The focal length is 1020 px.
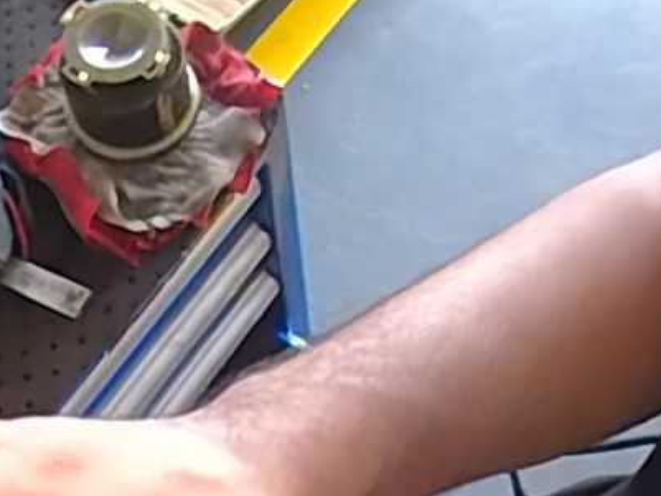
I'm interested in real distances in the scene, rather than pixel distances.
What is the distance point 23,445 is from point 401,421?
0.119 metres

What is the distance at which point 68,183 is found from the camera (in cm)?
58.8

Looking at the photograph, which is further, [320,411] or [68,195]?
[68,195]

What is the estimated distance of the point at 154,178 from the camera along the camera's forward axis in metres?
0.605

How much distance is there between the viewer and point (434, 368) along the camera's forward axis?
333mm

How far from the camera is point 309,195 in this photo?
1816mm

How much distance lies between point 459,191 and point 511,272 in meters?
1.490

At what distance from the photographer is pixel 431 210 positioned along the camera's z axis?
1.845 metres

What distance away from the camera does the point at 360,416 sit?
30.7 cm

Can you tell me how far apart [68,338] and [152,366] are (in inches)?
5.37

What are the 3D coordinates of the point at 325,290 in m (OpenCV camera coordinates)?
(-0.009, 0.071, 1.702)

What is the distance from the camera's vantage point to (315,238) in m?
1.765

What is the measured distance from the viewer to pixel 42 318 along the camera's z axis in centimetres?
57.0

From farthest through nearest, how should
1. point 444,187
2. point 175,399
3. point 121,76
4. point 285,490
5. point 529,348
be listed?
point 444,187 > point 175,399 > point 121,76 > point 529,348 > point 285,490

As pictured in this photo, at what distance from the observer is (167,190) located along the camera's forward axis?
605mm

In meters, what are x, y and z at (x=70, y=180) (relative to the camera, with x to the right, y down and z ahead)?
(-0.152, -0.039, 0.588)

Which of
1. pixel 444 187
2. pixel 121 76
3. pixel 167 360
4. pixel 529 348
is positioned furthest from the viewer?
pixel 444 187

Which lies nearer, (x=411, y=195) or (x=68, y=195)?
(x=68, y=195)

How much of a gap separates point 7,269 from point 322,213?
4.064 ft

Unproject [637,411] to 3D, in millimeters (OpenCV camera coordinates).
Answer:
(116, 62, 395)

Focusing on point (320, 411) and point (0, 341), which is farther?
point (0, 341)

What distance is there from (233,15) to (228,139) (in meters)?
1.337

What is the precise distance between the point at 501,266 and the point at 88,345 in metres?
0.282
